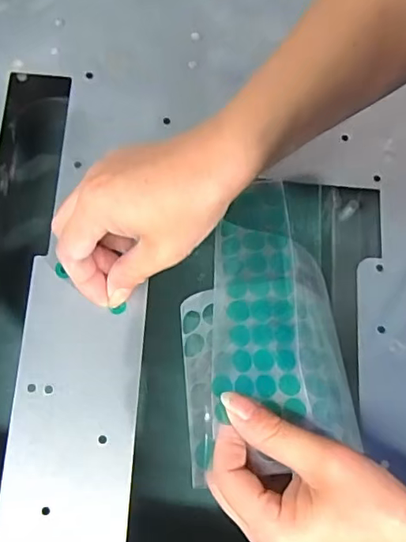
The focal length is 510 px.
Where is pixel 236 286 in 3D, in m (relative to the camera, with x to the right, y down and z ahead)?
(0.016, 0.010, 0.274)

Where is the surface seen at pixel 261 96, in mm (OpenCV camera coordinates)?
(26, -81, 263)

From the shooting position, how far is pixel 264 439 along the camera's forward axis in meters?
0.23

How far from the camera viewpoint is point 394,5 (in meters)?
0.27

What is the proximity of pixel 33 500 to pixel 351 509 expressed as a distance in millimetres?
163

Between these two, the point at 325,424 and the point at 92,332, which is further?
the point at 92,332

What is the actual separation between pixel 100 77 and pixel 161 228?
0.16 m

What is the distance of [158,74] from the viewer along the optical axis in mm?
370

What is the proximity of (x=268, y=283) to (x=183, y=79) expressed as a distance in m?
0.17

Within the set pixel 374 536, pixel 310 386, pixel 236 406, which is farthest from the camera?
pixel 310 386

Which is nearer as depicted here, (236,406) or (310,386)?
(236,406)

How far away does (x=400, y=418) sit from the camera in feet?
1.01

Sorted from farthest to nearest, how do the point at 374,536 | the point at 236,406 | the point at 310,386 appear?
the point at 310,386, the point at 236,406, the point at 374,536

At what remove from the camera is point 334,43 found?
0.862 feet

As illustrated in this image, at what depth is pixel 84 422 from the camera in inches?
10.90

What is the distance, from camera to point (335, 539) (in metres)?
0.21

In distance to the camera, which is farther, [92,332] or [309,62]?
[92,332]

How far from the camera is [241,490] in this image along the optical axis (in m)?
0.22

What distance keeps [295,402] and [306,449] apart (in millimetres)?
37

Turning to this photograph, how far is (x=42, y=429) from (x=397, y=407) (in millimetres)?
208

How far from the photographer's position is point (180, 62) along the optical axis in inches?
14.76

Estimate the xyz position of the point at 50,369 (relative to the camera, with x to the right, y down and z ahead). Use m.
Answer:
(-0.090, 0.059, 0.285)
